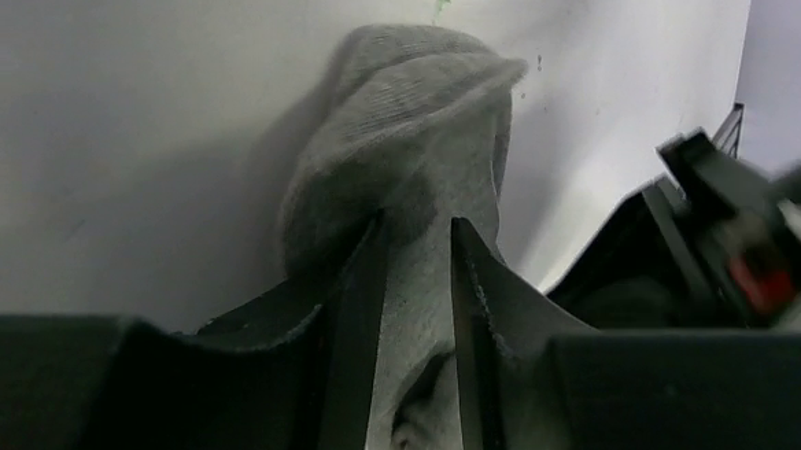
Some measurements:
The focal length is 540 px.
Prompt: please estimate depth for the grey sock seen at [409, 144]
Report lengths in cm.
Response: around 13 cm

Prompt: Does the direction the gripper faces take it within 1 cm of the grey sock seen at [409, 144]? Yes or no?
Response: no

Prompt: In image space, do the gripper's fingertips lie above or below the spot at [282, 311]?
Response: above

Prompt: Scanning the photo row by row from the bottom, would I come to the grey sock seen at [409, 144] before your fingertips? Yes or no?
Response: no

